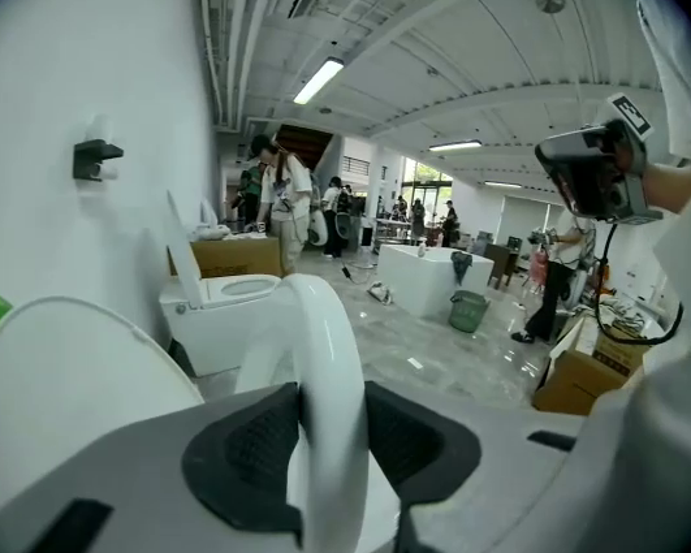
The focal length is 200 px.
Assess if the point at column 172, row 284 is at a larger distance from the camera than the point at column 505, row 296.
Nope.
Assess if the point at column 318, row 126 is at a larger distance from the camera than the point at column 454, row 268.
Yep.
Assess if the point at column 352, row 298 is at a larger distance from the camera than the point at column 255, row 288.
Yep.
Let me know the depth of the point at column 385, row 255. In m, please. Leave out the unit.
2.26
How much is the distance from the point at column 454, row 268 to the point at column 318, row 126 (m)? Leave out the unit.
4.01
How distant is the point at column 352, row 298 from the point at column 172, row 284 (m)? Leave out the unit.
1.68
